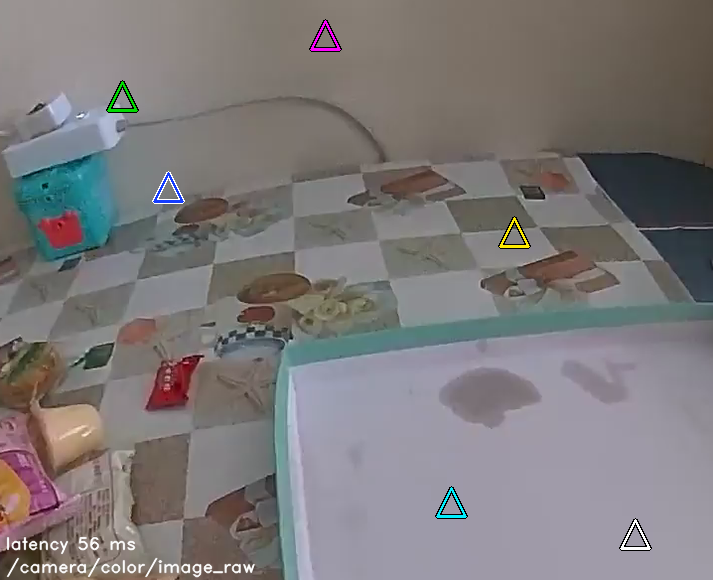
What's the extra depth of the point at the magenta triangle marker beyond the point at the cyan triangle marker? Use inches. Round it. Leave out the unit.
11

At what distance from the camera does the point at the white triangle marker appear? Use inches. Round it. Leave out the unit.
10

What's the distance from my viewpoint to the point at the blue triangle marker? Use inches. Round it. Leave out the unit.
24

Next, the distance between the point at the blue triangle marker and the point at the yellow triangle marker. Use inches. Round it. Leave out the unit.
13

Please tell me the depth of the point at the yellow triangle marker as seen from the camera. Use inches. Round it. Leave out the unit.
19

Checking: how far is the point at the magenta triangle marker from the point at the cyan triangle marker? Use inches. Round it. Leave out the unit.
18

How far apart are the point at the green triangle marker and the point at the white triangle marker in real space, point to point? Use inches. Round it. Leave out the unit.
22

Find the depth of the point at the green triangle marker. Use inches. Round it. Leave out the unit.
21

